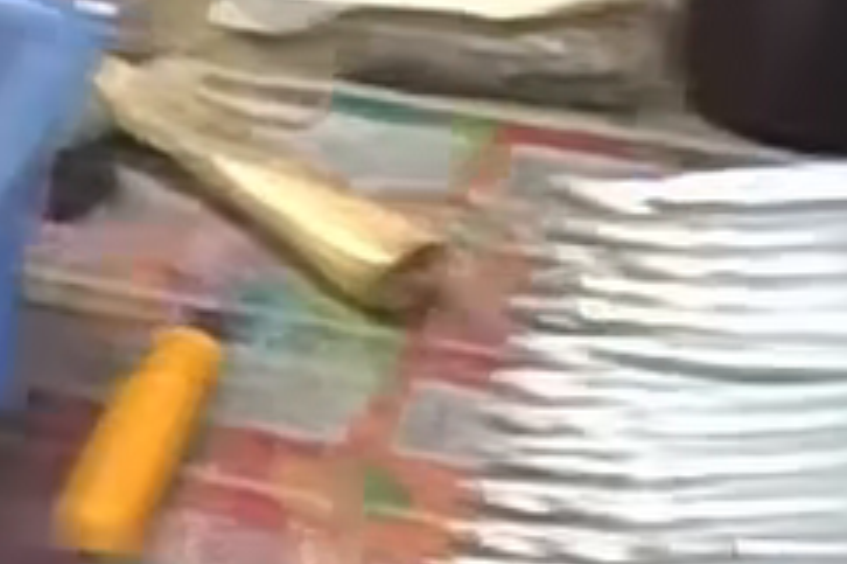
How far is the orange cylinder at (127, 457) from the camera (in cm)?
54.2
